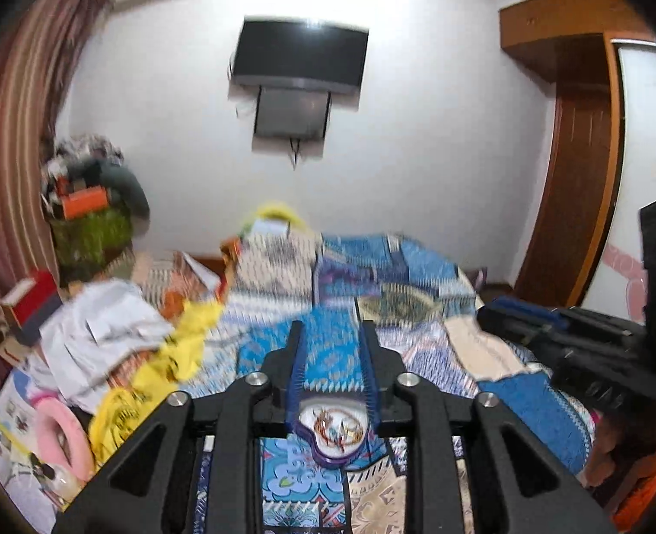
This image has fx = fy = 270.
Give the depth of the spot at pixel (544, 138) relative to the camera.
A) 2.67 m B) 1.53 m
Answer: B
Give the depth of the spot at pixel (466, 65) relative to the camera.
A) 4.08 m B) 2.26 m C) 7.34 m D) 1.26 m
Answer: D
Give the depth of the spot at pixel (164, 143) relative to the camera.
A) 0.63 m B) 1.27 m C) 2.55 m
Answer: B
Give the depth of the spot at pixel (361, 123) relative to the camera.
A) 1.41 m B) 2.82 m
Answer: A
